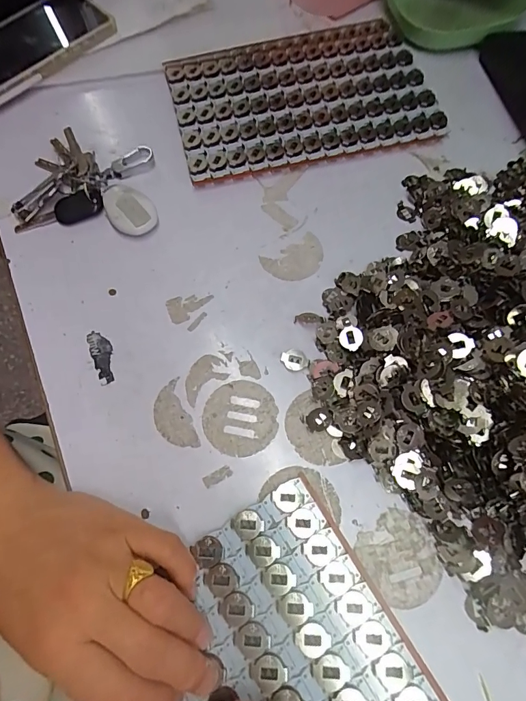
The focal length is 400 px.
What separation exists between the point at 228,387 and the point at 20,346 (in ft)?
3.496

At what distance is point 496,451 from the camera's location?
250 millimetres

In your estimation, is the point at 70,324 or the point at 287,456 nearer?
the point at 287,456

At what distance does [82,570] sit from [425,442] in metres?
0.222

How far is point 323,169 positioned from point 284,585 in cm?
33.7

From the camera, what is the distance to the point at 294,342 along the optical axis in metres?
0.305

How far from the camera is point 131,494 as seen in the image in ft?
0.883

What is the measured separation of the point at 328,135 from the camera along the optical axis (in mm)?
373

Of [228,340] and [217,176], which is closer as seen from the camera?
[228,340]

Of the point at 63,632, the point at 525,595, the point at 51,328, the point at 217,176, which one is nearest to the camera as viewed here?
the point at 63,632

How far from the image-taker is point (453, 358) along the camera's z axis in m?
0.265

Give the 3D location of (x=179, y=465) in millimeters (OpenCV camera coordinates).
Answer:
(-58, 80, 278)

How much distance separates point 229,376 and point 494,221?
23.8 cm

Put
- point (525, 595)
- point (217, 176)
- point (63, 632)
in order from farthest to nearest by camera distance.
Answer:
point (217, 176) > point (525, 595) > point (63, 632)

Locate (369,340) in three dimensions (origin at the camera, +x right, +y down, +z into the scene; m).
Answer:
(0.077, -0.007, 0.291)

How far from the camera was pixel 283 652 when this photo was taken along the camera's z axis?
23.4 cm

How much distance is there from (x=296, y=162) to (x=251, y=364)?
0.198 meters

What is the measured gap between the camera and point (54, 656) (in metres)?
0.189

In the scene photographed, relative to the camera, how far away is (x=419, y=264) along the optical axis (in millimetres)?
319

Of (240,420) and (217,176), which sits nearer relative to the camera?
(240,420)

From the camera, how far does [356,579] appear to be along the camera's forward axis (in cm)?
24.7

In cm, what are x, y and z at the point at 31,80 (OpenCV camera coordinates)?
(-23.5, -27.4, 40.7)

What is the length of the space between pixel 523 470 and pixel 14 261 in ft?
1.352
